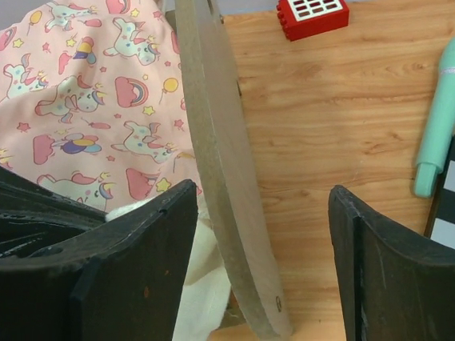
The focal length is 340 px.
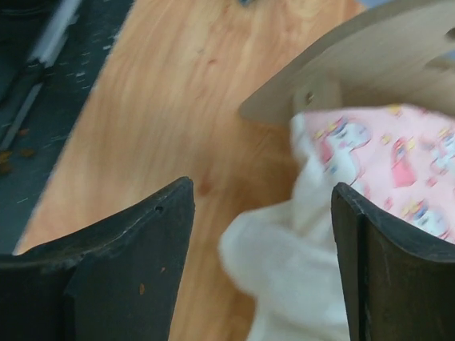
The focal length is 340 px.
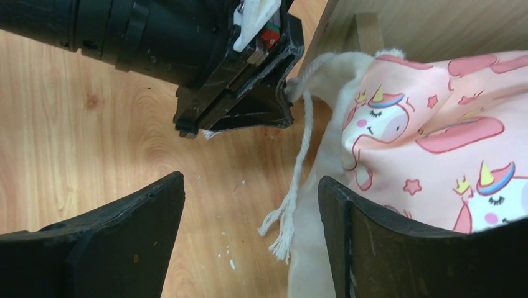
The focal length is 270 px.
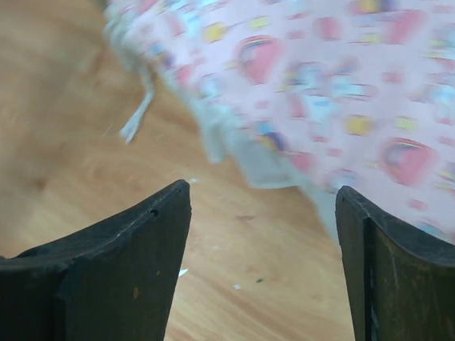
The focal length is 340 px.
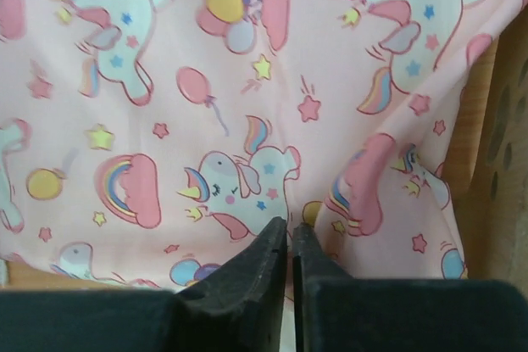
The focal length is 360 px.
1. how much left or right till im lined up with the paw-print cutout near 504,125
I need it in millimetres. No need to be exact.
right: 80 millimeters
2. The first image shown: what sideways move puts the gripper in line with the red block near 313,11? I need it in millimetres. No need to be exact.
right: 62 millimeters
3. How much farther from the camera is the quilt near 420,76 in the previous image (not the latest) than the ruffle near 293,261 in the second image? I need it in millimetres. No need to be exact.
37 millimeters
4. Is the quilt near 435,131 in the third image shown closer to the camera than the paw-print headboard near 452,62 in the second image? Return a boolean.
true
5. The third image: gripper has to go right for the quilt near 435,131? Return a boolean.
true
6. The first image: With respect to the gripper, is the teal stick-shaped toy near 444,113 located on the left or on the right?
right
